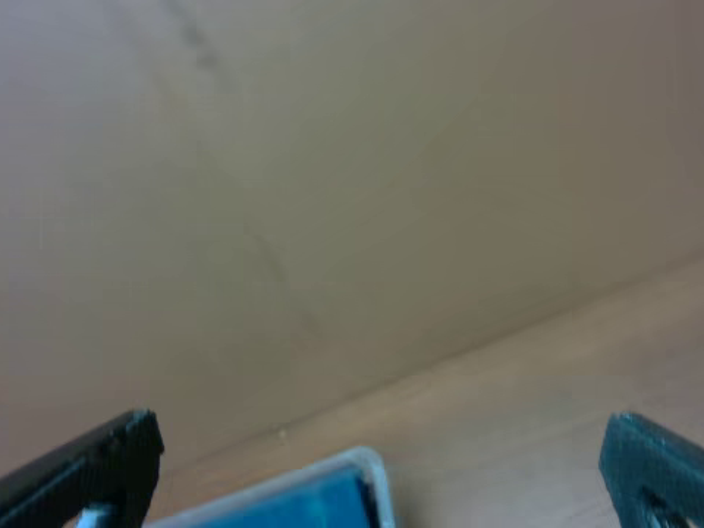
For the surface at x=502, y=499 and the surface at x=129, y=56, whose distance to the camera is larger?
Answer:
The surface at x=502, y=499
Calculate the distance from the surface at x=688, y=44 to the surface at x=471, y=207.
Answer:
11.7 inches
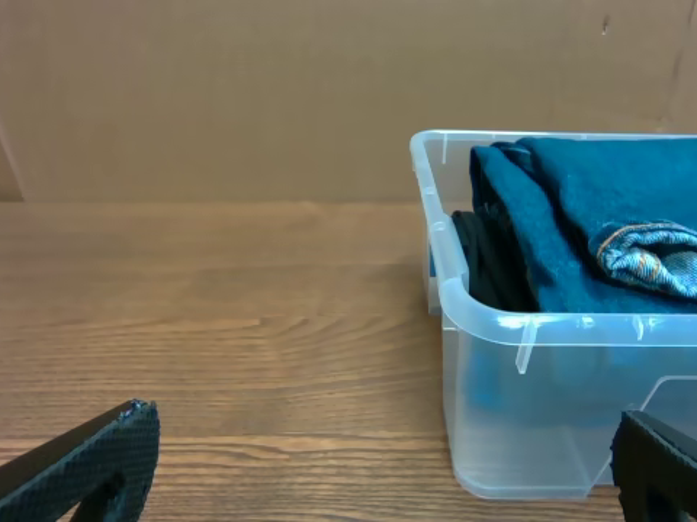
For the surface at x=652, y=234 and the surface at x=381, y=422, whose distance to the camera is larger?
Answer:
The surface at x=381, y=422
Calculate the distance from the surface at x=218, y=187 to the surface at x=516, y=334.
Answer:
20.6 inches
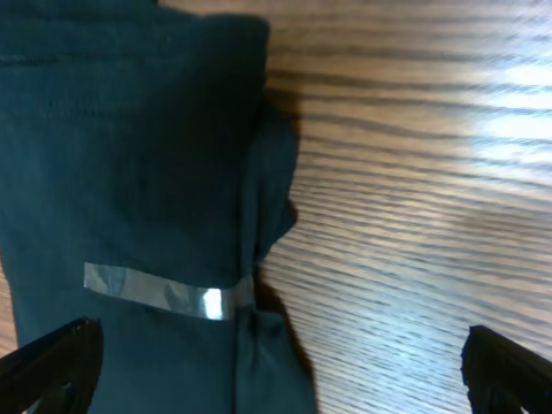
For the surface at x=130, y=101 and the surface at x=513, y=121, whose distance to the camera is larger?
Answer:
The surface at x=130, y=101
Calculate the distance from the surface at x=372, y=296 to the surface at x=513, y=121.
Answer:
3.0 inches
